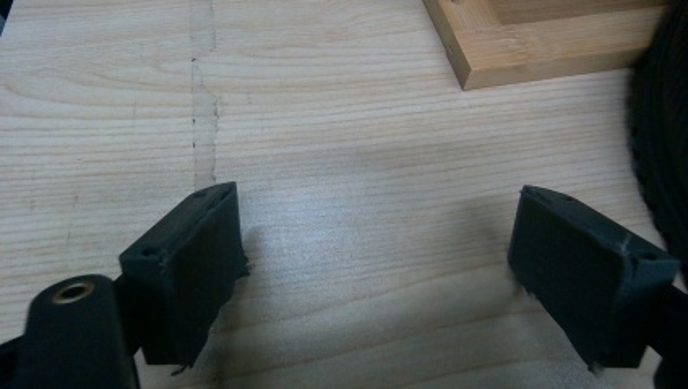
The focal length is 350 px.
(1) The spot at (x=477, y=222) — depth?
Solution: 10.7 centimetres, roughly.
(2) Which of the spot at (x=357, y=248) and the spot at (x=219, y=193) is at the front, depth-wise?
Solution: Going with the spot at (x=219, y=193).
(3) What's the range from the camera to the spot at (x=372, y=54)?
Solution: 14.0 centimetres from the camera.
(4) For this image, determine the depth of the spot at (x=516, y=174).
Solution: I'd estimate 11.5 centimetres.
(5) How far from the spot at (x=227, y=132) is the spot at (x=219, y=193)?
Solution: Somewhere around 4.8 centimetres.
